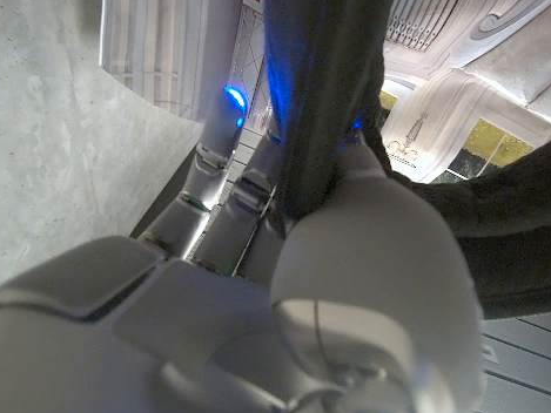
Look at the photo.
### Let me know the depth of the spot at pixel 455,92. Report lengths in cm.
From the lens, the spot at pixel 455,92 is about 60.2 centimetres away.

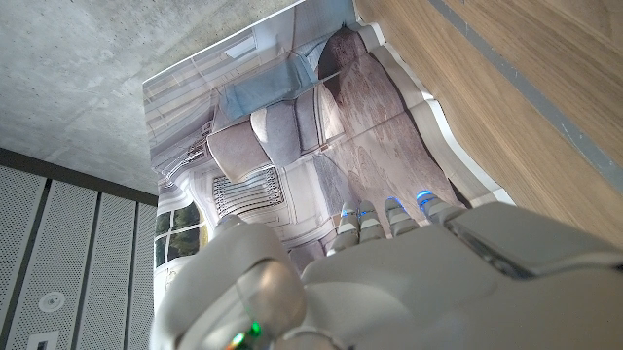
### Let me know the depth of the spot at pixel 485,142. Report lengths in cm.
From the lens, the spot at pixel 485,142 is about 35.8 centimetres away.

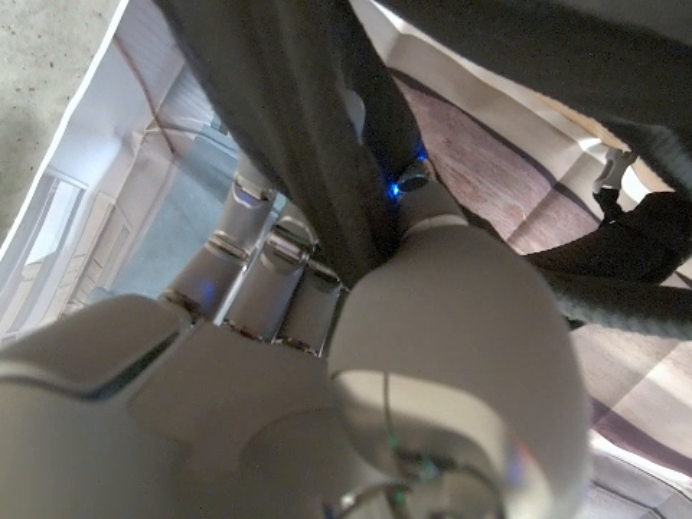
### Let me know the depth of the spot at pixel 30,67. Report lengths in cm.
From the lens, the spot at pixel 30,67 is about 40.4 centimetres away.

